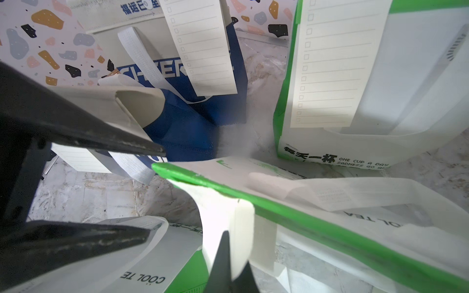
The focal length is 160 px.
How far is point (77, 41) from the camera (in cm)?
51.8
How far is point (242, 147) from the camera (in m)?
0.374
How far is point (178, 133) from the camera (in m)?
0.255
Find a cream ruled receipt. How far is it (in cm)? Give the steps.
Pixel: (341, 26)
Edge pixels: (296, 56), (372, 68)
Span in the image = sqrt((372 - 296)^2 + (68 - 56)^2) = 77 px
Real span: about 7.3 cm
Distance = focal length * real span / span in the image = 160 * 7.3 / 77 = 15.2 cm
